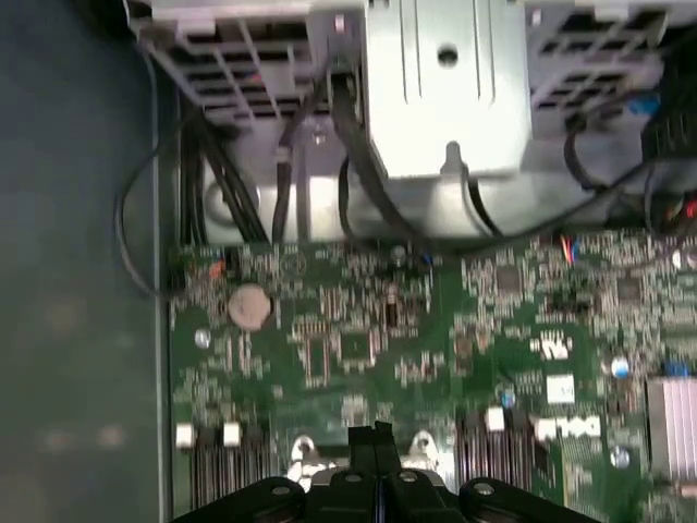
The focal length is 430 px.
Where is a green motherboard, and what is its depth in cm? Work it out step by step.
Pixel: (509, 364)
Endpoints: (170, 376), (687, 376)
Apparent size = 687 - 170 = 517 px
True size ~ 24.1 cm
Distance from the camera = focal length * true size / apparent size = 430 * 24.1 / 517 = 20.0 cm
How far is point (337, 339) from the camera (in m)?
0.20
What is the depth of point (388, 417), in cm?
20.3
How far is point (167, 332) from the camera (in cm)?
20.5
